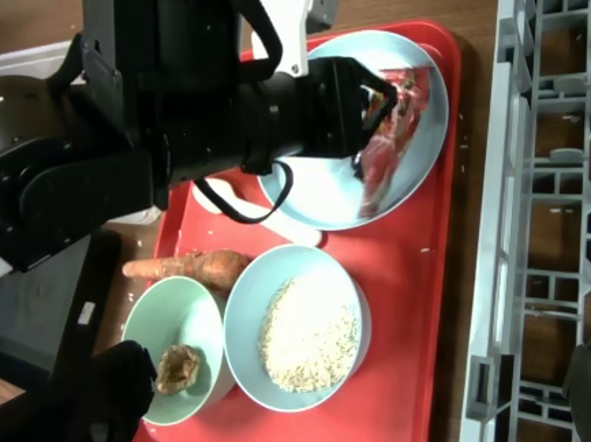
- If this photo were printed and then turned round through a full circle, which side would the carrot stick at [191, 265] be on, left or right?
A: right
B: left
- B
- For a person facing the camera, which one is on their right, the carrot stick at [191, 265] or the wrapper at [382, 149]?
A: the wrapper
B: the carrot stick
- B
